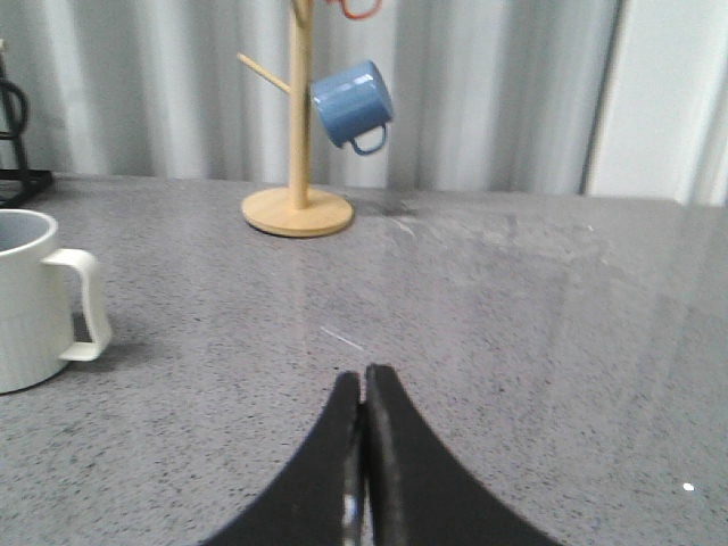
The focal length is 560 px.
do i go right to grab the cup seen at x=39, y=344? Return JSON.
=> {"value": false}
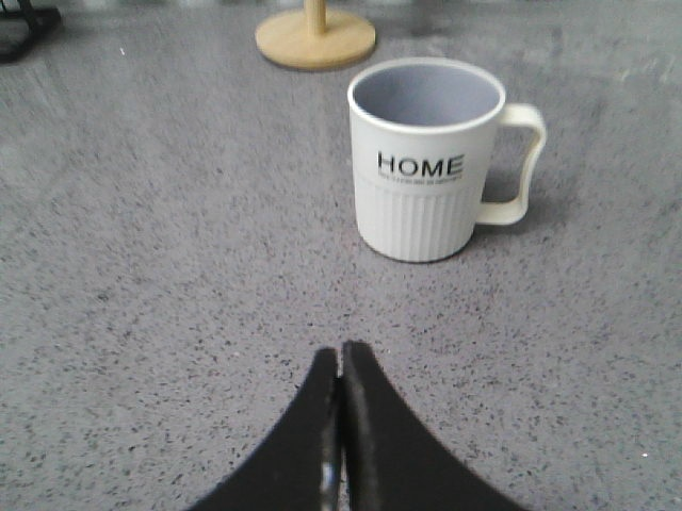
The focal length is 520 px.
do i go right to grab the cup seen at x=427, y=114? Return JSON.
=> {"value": true}
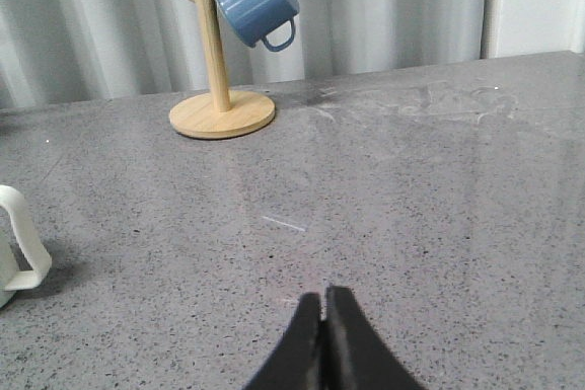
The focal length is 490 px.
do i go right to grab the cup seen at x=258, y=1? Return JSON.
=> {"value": false}
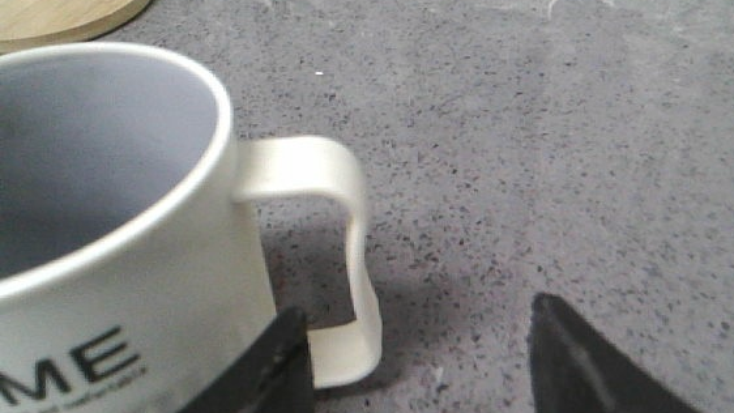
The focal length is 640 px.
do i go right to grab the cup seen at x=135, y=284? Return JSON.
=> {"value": false}
